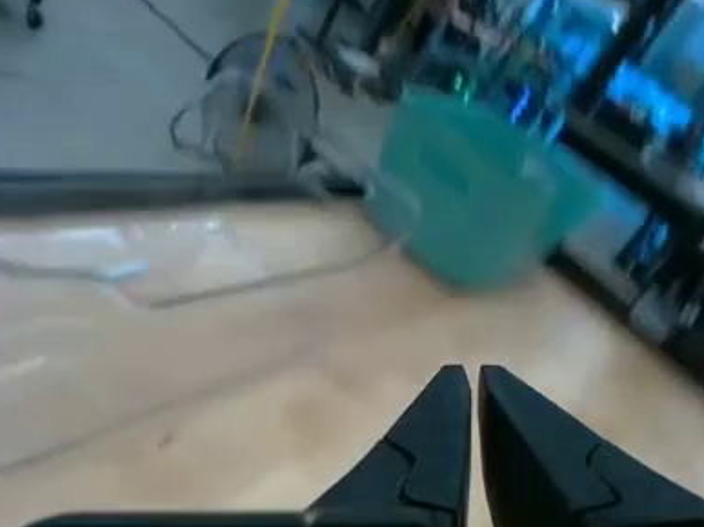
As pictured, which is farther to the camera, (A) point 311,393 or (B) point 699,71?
(B) point 699,71

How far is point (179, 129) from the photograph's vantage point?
2.566 m

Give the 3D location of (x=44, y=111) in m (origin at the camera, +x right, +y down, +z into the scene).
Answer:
(-1.070, -0.532, 2.202)

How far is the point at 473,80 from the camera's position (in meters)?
4.417

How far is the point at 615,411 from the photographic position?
496 millimetres

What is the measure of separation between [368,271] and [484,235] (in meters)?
0.113

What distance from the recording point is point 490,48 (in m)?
4.314

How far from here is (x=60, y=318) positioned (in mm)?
307

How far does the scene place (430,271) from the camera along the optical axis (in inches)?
21.70

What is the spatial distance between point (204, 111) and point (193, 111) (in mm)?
141

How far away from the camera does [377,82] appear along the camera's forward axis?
174.19 inches

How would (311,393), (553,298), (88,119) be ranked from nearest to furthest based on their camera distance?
(311,393)
(553,298)
(88,119)

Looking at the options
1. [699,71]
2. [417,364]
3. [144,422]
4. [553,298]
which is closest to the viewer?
[144,422]

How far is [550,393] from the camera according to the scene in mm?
470

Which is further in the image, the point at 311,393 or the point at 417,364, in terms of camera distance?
the point at 417,364

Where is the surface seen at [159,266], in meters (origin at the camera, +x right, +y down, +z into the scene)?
(-0.117, 0.002, 0.376)

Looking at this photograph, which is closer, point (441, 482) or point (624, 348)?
point (441, 482)

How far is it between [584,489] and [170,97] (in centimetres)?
298.2

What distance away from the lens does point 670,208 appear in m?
1.010

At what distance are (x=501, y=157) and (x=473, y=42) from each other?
3.941 m

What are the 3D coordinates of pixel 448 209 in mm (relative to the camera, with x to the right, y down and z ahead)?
(87, -48, 524)

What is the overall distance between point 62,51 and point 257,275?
2.674 m

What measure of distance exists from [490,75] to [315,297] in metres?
4.331
